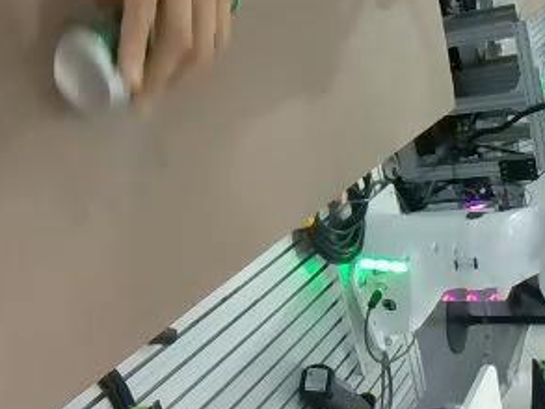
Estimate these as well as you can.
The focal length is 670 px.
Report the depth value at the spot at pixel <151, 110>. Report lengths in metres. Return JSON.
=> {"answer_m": 0.491}
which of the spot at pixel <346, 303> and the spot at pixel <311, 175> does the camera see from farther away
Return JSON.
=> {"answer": "spot at pixel <346, 303>"}
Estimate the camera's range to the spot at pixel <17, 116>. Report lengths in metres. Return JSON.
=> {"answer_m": 0.391}
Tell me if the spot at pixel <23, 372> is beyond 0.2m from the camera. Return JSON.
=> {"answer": true}
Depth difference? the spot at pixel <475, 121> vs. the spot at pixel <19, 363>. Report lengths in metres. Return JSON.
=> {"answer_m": 2.486}
